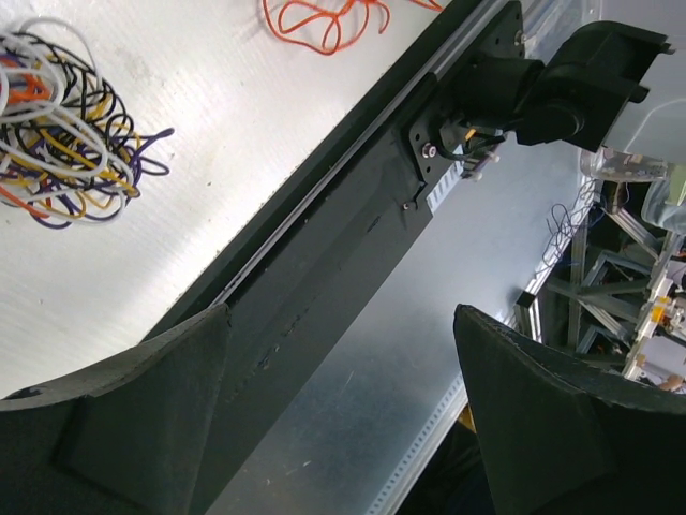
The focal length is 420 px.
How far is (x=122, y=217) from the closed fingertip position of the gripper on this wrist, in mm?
152

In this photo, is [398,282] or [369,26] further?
[398,282]

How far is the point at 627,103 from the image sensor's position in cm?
29.7

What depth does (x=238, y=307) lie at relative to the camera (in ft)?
1.008

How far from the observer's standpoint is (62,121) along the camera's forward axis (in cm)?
15.6

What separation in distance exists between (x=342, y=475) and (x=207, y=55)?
1.579 feet

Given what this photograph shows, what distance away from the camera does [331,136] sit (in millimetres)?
319

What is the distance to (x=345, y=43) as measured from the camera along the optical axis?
296mm

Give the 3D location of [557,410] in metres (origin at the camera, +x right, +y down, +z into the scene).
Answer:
(0.038, 0.026, 0.076)

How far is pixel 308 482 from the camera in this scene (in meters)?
0.467

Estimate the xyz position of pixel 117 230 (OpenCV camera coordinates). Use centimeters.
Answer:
(-12.6, -1.9, 23.1)

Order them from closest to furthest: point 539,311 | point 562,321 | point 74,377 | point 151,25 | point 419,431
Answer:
point 74,377 → point 151,25 → point 419,431 → point 539,311 → point 562,321

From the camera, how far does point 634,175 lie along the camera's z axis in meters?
0.698

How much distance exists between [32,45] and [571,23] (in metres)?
0.584

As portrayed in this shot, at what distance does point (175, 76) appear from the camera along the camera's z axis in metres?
0.223

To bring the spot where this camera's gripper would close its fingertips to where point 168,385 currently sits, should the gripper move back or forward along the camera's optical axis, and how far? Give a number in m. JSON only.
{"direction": "back", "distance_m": 0.052}

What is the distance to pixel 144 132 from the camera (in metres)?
0.222

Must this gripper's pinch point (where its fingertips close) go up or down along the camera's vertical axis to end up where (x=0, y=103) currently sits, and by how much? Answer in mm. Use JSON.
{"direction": "up", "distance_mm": 72}

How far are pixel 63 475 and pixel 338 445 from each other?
1.505 ft

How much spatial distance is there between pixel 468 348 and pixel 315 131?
222mm

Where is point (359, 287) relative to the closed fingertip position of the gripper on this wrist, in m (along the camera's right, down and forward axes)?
(0.014, 0.005, 0.253)

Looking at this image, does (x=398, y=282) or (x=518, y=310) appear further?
(x=518, y=310)

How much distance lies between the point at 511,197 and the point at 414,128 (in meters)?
0.279

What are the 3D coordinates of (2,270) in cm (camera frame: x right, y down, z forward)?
(-16.5, 0.3, 19.9)

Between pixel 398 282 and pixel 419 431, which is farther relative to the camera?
pixel 419 431

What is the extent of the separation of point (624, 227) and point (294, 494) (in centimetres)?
282.2

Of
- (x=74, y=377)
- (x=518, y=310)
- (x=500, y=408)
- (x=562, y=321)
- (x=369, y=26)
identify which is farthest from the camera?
(x=562, y=321)
